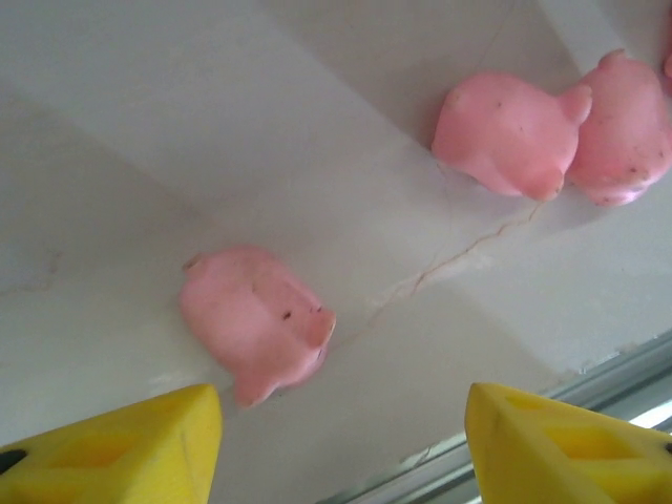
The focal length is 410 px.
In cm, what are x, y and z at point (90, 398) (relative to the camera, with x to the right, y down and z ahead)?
(-7.1, 4.2, 11.8)

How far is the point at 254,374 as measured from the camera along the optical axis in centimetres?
10.3

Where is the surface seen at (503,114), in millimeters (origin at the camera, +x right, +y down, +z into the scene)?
(44, -36, 108)

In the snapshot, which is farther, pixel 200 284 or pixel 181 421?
pixel 200 284

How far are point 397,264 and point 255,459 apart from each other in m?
0.079

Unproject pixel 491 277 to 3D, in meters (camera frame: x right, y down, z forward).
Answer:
(0.055, 0.009, 0.146)

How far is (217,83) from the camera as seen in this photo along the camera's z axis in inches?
4.38

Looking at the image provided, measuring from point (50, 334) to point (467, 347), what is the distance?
13.1 centimetres

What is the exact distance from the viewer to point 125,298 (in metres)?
0.115

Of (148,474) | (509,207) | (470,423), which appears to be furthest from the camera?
(509,207)

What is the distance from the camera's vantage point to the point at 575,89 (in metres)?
0.112

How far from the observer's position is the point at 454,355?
0.485 ft

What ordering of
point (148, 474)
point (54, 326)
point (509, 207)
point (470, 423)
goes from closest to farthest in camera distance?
1. point (148, 474)
2. point (470, 423)
3. point (54, 326)
4. point (509, 207)

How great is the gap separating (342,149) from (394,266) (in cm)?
4.1

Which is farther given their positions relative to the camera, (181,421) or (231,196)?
(231,196)

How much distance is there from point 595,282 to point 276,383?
0.426 feet

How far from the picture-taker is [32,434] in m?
0.115

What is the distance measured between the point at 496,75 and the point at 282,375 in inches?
3.95

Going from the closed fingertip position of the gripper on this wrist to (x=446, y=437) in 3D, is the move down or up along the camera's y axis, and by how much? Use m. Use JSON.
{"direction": "down", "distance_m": 0.035}

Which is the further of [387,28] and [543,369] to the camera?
[543,369]

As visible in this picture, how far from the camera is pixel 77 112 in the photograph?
10.4cm

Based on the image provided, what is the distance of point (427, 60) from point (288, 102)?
45mm

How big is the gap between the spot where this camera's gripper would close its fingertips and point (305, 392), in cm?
4.5

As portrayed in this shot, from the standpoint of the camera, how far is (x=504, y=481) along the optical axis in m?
0.075

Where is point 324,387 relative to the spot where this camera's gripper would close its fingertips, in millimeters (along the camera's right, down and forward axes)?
(-5, 10, 43)

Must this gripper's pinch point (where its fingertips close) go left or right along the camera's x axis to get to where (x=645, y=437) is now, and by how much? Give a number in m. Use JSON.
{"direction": "right", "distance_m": 0.048}

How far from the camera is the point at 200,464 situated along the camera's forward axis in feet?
0.271
